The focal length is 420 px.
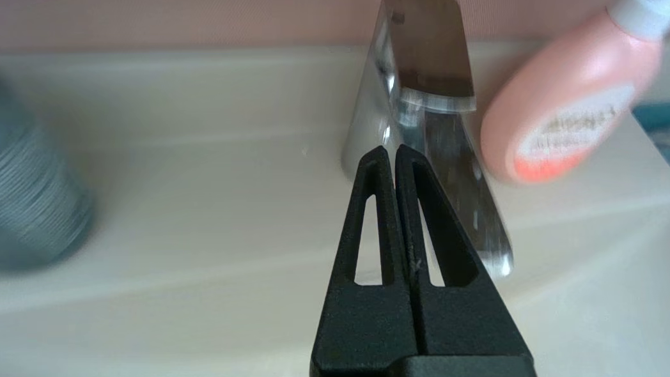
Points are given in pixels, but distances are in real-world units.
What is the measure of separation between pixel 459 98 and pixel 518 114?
0.133m

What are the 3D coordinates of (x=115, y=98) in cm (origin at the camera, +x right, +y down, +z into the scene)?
(-15.4, -6.3, 29.5)

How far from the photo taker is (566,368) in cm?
37.8

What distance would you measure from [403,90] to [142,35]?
0.633ft

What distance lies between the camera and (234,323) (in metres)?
0.342

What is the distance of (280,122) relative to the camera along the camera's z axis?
0.346 meters

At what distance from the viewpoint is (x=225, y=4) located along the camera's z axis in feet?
0.883

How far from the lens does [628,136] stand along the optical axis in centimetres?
38.7

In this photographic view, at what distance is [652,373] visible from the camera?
363 millimetres

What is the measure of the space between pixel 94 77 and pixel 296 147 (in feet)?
0.508

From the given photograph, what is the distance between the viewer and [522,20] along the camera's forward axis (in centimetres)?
32.1

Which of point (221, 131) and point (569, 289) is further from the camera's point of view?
point (569, 289)

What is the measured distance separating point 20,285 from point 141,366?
0.113 m

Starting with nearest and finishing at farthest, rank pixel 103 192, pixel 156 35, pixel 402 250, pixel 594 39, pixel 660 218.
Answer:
pixel 402 250, pixel 594 39, pixel 156 35, pixel 103 192, pixel 660 218

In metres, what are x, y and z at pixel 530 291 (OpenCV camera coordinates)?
(0.195, 0.103, 0.406)

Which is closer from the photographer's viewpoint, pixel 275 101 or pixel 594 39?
pixel 594 39

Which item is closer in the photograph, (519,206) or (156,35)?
(156,35)

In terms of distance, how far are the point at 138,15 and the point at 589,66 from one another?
284 mm

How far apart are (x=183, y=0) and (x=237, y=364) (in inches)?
11.63

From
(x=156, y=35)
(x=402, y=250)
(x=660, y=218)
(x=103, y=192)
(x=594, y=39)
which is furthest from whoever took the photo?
(x=660, y=218)

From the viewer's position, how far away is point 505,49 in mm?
331

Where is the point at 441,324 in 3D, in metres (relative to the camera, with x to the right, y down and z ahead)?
(0.019, 0.024, 0.073)

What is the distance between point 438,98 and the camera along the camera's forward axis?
176 mm
